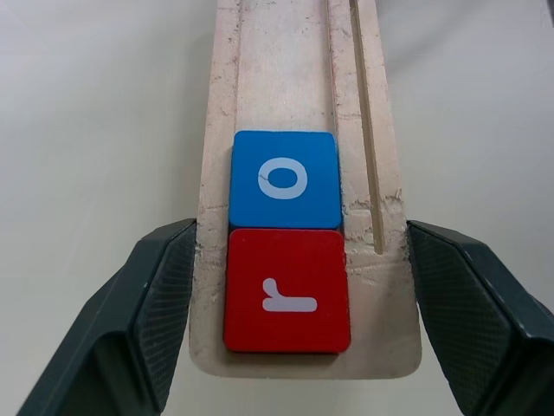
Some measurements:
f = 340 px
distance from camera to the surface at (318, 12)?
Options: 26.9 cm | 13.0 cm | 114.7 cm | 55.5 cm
13.0 cm
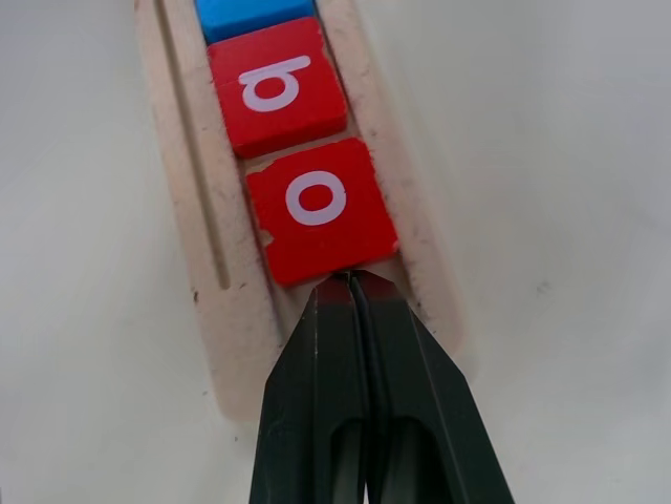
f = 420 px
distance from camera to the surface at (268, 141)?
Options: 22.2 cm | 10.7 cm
10.7 cm
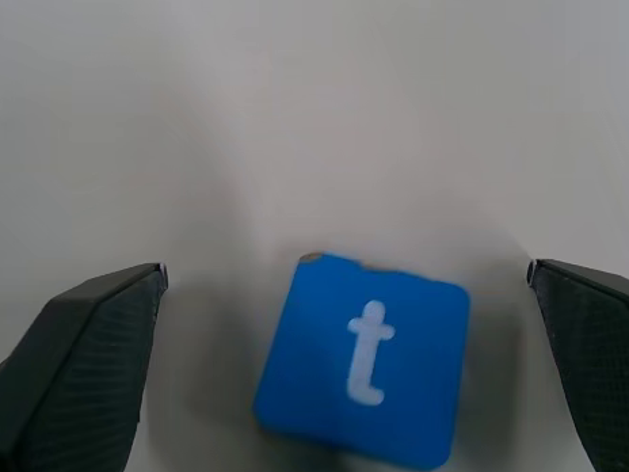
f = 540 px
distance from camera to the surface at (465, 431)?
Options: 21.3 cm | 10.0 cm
10.0 cm
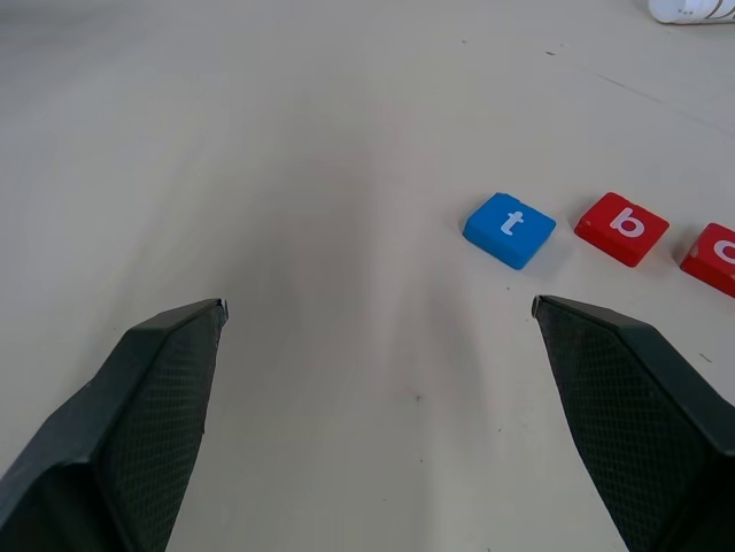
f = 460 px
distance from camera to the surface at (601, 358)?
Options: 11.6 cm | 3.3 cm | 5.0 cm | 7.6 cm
7.6 cm
